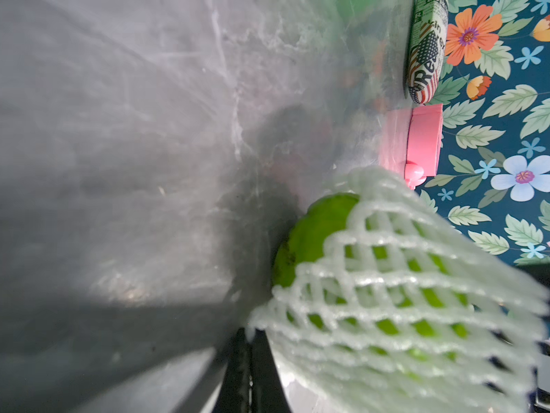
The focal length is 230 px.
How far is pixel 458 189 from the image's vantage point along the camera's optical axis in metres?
0.576

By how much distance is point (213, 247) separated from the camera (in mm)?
80

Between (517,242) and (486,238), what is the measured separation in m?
0.047

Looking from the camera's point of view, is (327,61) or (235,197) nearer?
(235,197)

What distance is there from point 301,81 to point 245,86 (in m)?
0.045

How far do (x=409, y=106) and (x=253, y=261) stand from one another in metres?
0.422

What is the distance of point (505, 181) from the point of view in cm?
52.6

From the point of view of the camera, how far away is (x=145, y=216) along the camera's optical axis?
0.194 feet

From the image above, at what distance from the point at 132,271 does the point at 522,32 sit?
2.237 feet

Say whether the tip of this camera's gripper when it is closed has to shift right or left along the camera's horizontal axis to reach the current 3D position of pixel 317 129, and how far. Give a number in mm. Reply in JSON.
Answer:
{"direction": "right", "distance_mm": 32}

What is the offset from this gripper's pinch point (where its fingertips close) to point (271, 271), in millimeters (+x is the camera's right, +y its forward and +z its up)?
(6, 16, 22)

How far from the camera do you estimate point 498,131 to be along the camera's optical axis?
0.507 m

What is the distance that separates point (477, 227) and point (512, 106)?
9.65 inches

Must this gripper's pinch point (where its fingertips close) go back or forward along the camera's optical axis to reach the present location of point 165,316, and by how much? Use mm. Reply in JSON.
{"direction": "back", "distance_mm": 28}

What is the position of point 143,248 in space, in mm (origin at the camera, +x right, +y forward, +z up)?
(-36, 59, -11)

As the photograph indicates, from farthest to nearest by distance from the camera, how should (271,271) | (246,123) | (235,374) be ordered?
(271,271)
(246,123)
(235,374)

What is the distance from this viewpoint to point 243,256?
0.093 metres

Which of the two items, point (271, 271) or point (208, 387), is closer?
point (208, 387)

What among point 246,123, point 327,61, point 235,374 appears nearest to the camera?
point 235,374

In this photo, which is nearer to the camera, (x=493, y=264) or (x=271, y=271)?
(x=493, y=264)

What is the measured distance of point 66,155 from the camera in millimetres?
45

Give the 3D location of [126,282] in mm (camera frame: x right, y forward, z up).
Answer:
(-39, 57, -19)

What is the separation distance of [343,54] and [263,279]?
147 millimetres

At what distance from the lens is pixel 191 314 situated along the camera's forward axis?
74mm

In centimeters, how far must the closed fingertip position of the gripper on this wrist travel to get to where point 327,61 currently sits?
14.4

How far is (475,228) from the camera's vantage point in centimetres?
58.2

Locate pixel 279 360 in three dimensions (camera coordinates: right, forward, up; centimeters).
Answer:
(0.1, 8.7, -5.4)
